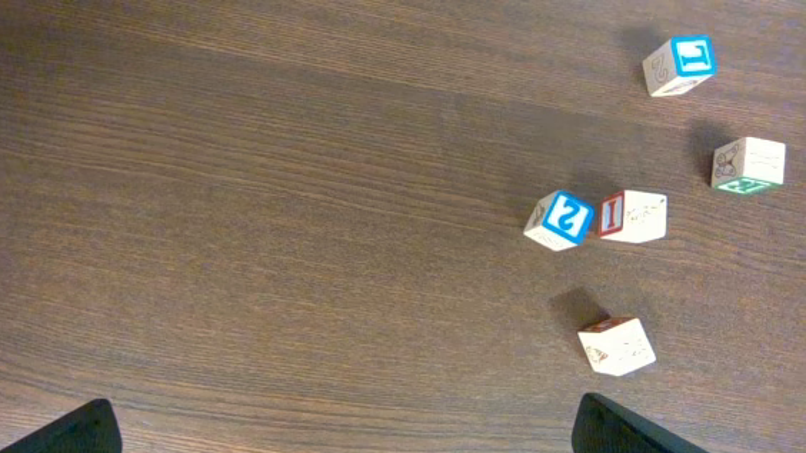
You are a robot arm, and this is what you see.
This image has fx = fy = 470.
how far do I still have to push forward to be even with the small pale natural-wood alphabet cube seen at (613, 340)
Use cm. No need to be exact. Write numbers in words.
eighteen centimetres
